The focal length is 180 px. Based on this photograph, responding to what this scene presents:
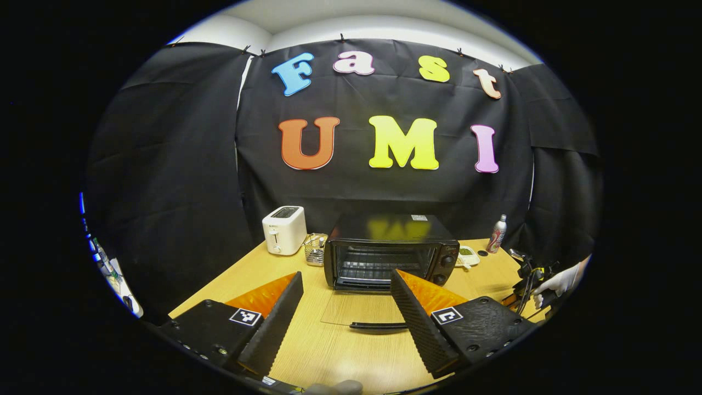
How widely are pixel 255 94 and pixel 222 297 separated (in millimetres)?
1059

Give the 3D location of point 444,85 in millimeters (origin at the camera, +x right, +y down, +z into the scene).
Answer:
(511, -705, 630)

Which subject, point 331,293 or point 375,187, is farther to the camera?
point 375,187

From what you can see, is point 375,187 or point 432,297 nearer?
point 432,297

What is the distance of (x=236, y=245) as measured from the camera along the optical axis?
0.763m

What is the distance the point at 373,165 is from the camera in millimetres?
740

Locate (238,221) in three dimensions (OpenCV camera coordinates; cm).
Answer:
(-57.7, 11.8, 77.9)

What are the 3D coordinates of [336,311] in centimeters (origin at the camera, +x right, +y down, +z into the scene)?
(-3.0, 30.1, 34.2)

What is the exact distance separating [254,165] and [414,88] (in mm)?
921

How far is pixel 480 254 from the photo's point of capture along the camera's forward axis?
1.663ft

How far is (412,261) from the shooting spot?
0.476 meters

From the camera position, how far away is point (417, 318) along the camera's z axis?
0.075m

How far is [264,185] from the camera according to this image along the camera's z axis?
31.10 inches

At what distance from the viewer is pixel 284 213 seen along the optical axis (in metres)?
0.613

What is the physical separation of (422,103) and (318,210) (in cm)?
77.4

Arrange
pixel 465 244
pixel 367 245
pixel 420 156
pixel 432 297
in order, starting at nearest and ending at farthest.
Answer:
pixel 432 297 < pixel 367 245 < pixel 465 244 < pixel 420 156

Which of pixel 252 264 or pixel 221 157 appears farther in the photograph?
pixel 221 157

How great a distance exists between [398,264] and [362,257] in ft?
0.381

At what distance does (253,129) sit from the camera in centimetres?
74.0

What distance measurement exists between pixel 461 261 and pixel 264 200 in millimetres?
911

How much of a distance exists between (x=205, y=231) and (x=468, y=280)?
1.059m

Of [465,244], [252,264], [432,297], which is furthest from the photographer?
[465,244]

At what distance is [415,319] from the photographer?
0.247 feet
